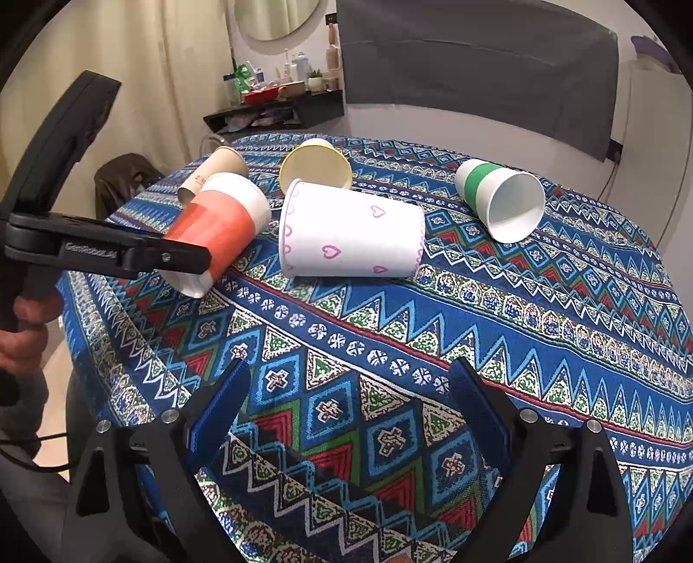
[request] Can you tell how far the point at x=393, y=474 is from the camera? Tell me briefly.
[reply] It's roughly 10.7 centimeters from the lens.
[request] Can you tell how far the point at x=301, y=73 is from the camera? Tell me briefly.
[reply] It's roughly 95.4 centimeters from the lens.
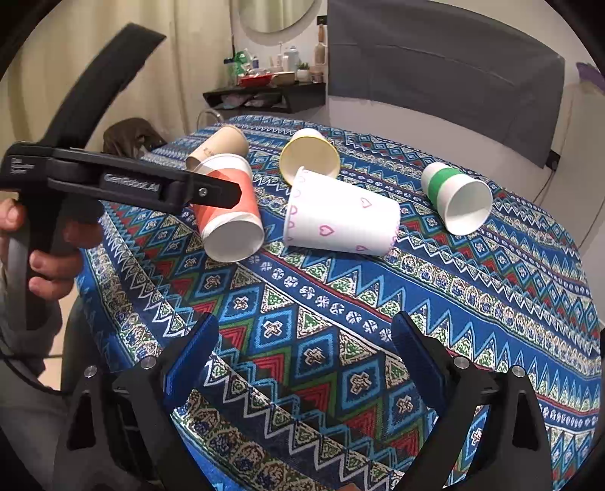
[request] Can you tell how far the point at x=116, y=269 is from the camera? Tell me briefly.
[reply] It's roughly 20.1 centimeters from the lens.
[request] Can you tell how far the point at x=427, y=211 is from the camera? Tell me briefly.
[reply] It's roughly 26.9 centimeters from the lens.
